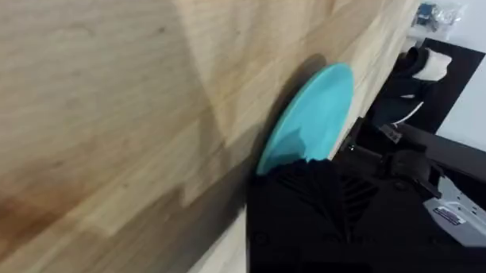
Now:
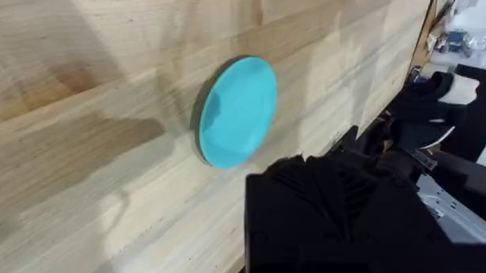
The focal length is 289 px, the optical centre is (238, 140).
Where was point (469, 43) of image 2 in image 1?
[437, 16]
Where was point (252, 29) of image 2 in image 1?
[322, 23]
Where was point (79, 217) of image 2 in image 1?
out of view
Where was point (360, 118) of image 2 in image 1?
[363, 108]
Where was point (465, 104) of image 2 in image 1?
[436, 80]
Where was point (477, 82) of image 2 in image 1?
[450, 59]
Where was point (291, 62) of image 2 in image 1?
[341, 62]
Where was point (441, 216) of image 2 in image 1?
[461, 222]
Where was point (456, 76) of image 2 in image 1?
[431, 52]
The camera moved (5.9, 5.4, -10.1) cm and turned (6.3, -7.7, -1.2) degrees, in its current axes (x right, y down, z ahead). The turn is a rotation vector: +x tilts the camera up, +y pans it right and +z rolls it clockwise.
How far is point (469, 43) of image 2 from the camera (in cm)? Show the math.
Same point in image 1: (437, 16)
Lens distortion: small
Without the rotation = (437, 16) rotated by (-6.3, 7.7, 1.2) degrees = (493, 46)
Shift in x = 493 − 469 = 24 px
Pixels from centre = 493 − 238 = 255 px
Depth = (focal length × move right − pixels from centre × move ahead) / shift = (289 × 5.9 − 255 × (-10.1)) / 24 = (1705.1 − (-2575.5)) / 24 = 4280.6 / 24 = 178.4 cm
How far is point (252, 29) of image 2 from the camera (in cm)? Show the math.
Same point in image 1: (322, 23)
Lens distortion: small
Without the rotation = (322, 23) rotated by (-6.3, 7.7, 1.2) degrees = (364, 56)
Shift in x = 364 − 252 = 112 px
Pixels from centre = 364 − 238 = 126 px
Depth = (focal length × move right − pixels from centre × move ahead) / shift = (289 × 5.9 − 126 × (-10.1)) / 112 = (1705.1 − (-1272.6)) / 112 = 2977.7 / 112 = 26.6 cm
